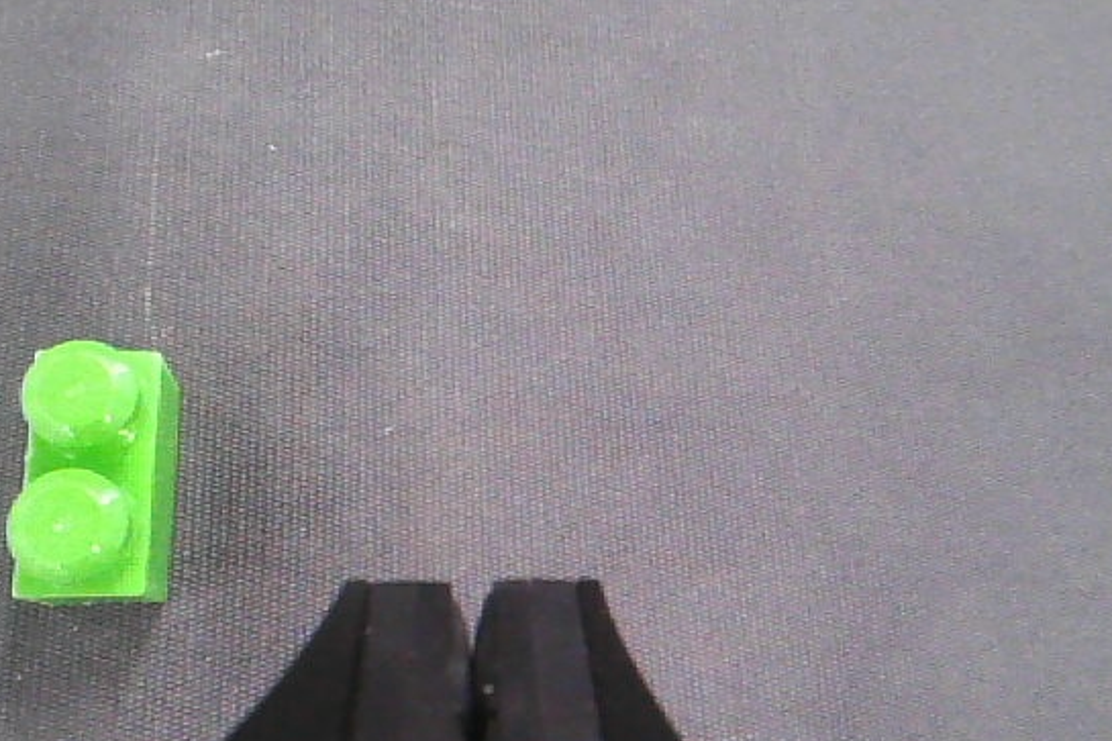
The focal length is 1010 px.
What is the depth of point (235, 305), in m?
0.309
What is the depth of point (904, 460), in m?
0.320
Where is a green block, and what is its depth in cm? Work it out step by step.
Pixel: (90, 527)
Edge pixels: (85, 601), (102, 342)
Size in the image = sqrt((102 - 85)**2 + (601 - 342)**2) = 260 px
Actual size ~ 6.3 cm
Distance = focal length * actual size / size in the image = 1010 * 6.3 / 260 = 24.5 cm
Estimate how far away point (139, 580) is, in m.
0.252
